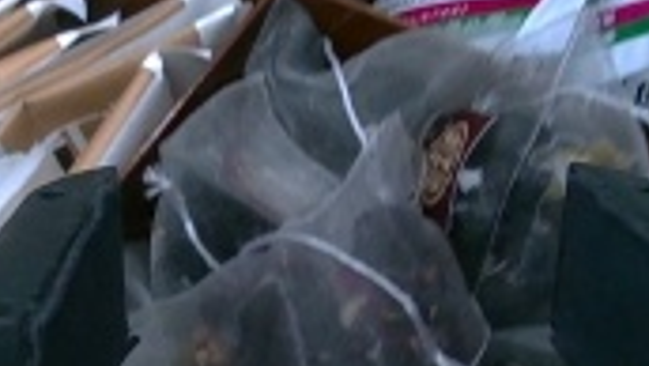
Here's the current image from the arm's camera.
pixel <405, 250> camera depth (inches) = 4.5
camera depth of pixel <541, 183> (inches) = 5.1
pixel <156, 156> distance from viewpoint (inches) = 5.4
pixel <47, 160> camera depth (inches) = 5.3
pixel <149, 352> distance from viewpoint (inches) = 4.7
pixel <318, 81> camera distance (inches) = 5.4
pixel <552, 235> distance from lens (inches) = 5.1
